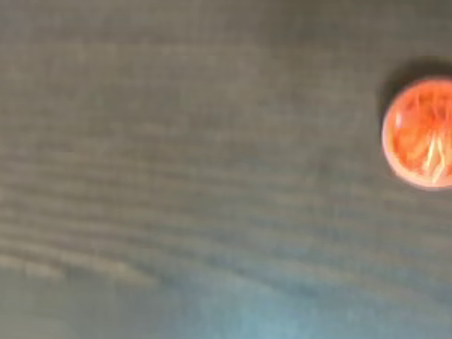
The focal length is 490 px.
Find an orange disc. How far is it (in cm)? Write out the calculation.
Position in the image: (436, 119)
Edges: (436, 79), (436, 189)
Apparent size = 189 − 79 = 110 px
Physical size ≈ 5.5 cm
Depth = focal length × physical size / apparent size = 490 × 5.5 / 110 = 24.5 cm
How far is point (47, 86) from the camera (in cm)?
29.4
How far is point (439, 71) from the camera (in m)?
0.262
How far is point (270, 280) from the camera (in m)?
0.288
